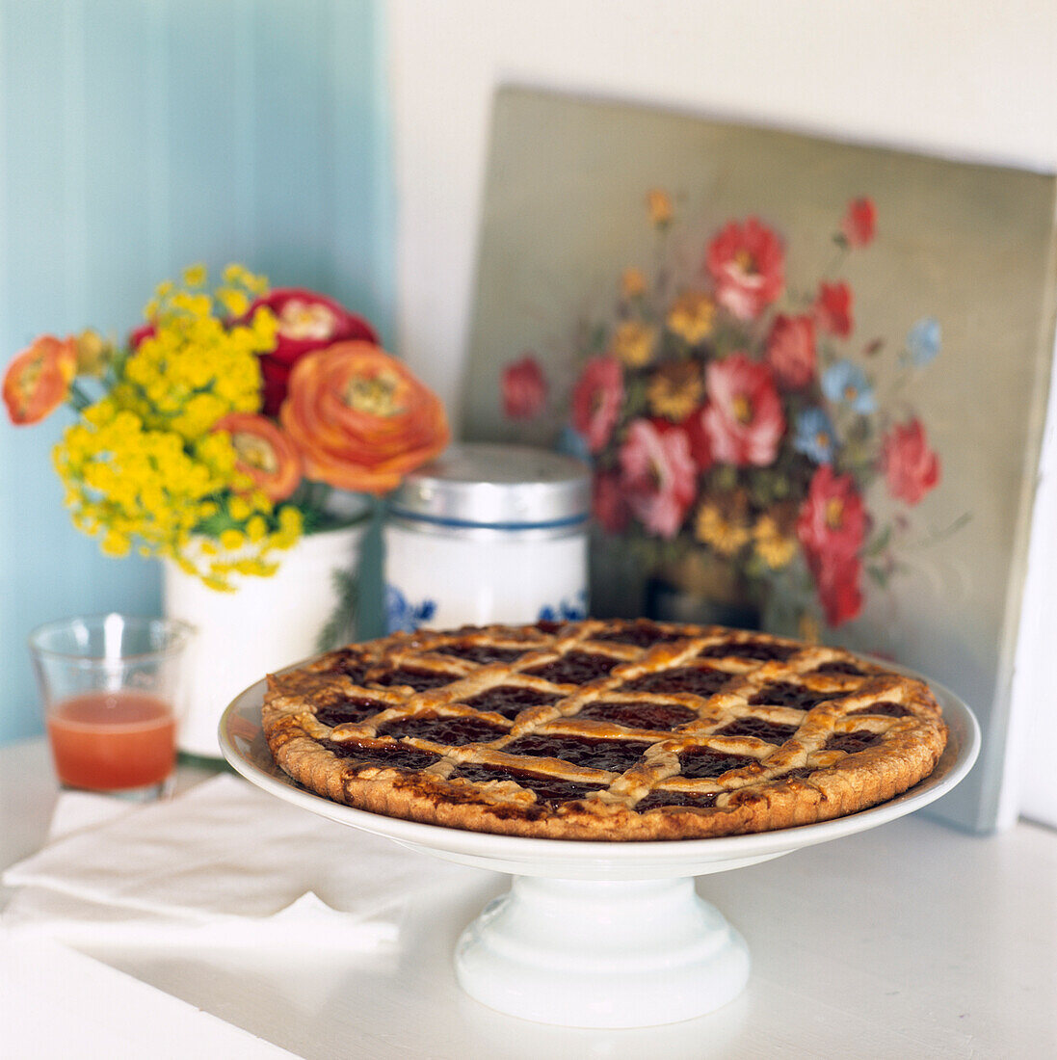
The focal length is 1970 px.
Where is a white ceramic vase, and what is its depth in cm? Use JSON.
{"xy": [254, 625], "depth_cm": 101.4}
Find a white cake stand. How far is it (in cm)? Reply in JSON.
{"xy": [595, 893], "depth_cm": 81.0}
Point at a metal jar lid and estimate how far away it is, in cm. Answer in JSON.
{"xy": [495, 489], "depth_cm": 100.6}
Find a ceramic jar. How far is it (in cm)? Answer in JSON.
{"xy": [488, 539], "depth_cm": 101.0}
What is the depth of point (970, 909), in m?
0.891
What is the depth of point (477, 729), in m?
0.820
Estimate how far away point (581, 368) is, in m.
1.125
